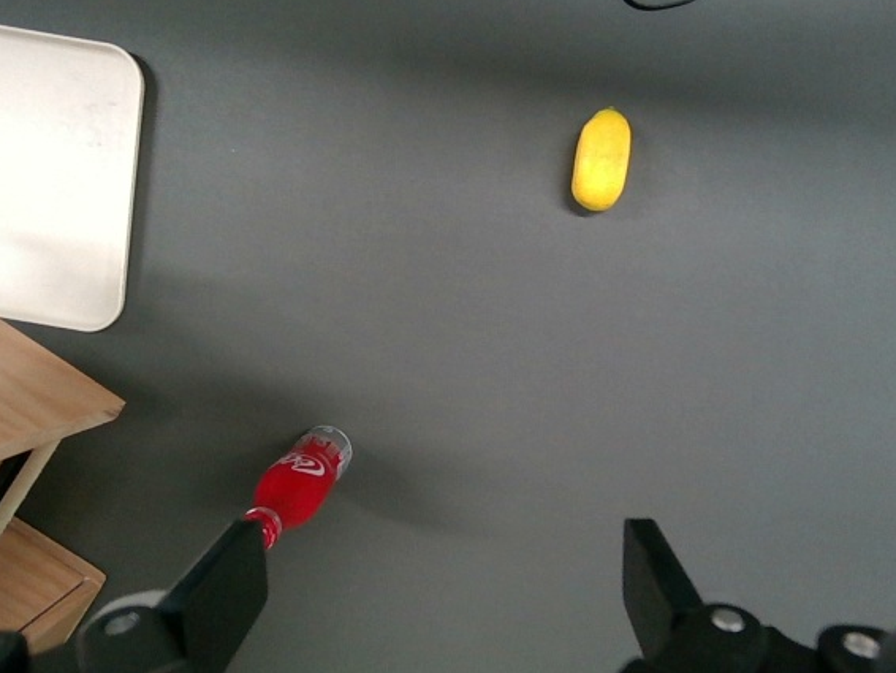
Operator: Check: the bottle at <298, 483> lies to the left of the end effector?
Robot: Yep.
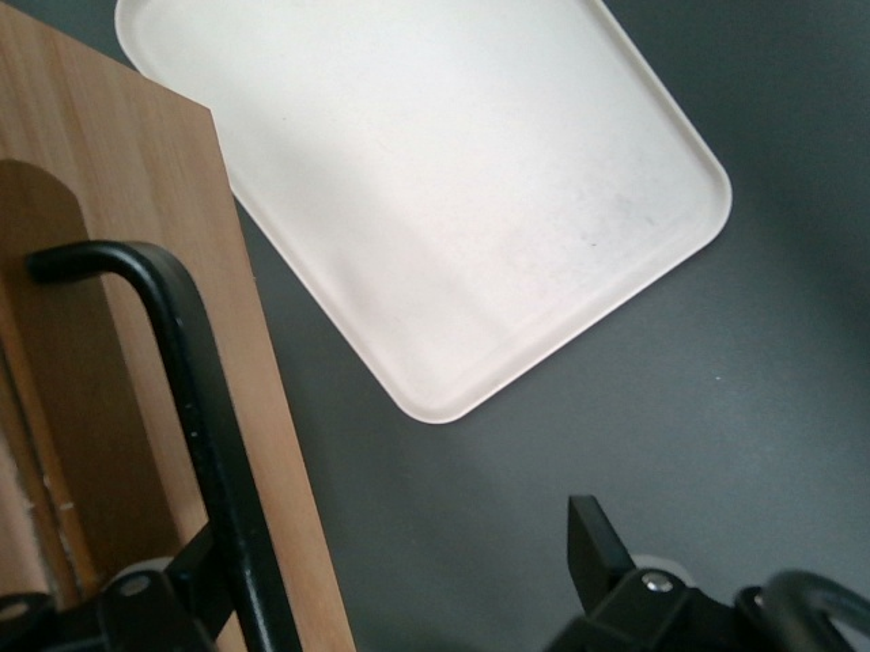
Operator: Check: the black handle at <204, 408> lies to the left of the end effector?
Robot: Yep.
